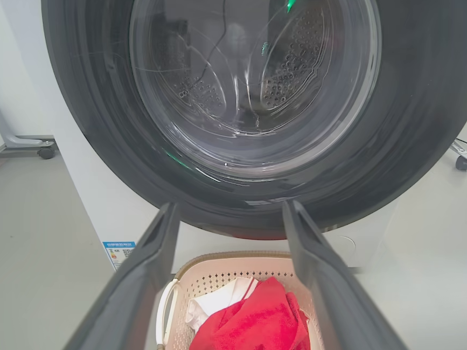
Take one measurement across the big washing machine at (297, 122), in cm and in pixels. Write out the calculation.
Real size ≈ 50.8 cm
Opposite edges: (50, 122), (464, 122)
Size in pixels = 464 - 50 = 414 px
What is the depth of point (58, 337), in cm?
47.7
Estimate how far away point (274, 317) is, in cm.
38.4
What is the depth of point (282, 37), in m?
0.345
